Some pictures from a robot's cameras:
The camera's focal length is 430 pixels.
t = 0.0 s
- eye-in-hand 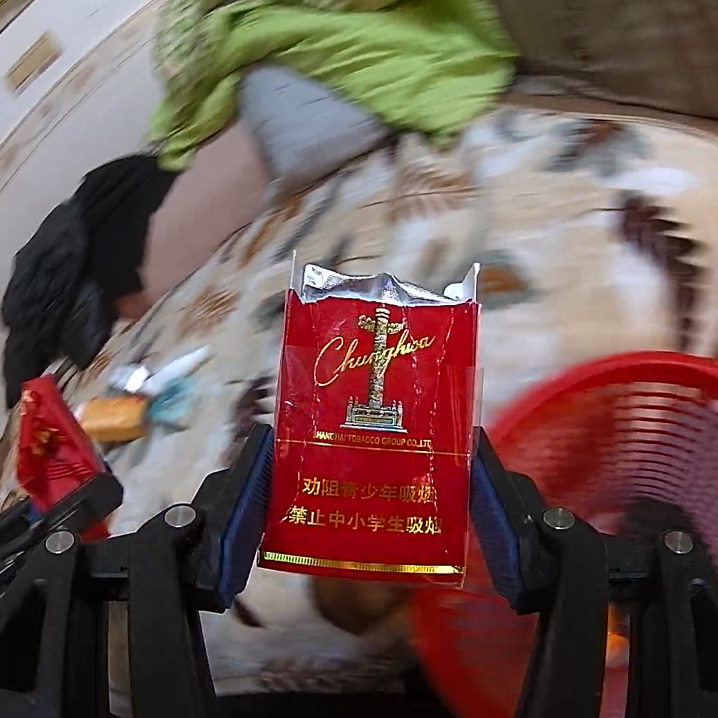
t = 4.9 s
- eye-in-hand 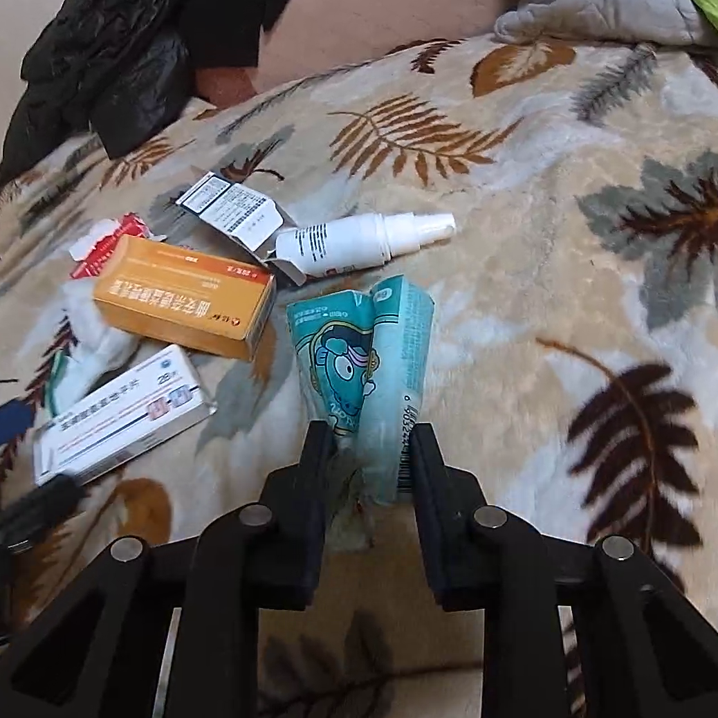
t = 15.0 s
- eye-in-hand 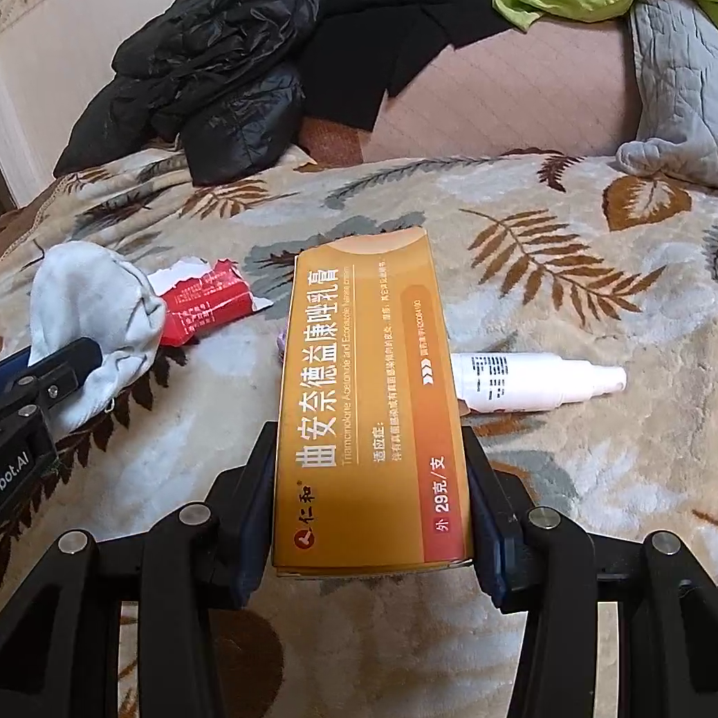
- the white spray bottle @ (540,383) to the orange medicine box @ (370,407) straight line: 12.1 centimeters
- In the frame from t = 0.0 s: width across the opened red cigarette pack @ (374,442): 5.0 centimeters
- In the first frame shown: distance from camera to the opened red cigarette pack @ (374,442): 10.3 centimeters
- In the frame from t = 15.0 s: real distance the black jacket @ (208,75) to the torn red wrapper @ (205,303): 37.1 centimeters
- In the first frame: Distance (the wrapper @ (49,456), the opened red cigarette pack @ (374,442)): 16.4 centimeters
